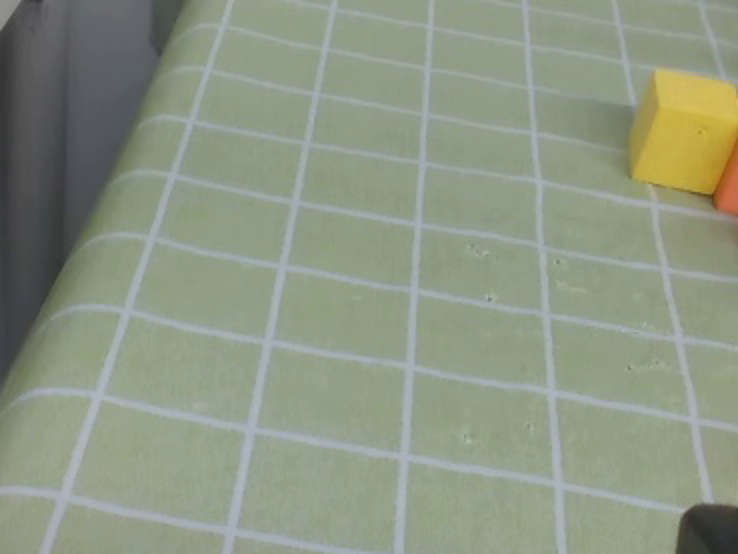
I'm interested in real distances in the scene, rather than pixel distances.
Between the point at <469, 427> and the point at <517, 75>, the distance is 25 cm.
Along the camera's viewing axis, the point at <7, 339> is 97 cm out.
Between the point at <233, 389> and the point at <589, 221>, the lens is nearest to the point at <233, 389>.
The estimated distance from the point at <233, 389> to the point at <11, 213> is 55 cm.
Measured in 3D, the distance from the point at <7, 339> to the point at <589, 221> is 61 cm.
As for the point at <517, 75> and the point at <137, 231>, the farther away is the point at <517, 75>.
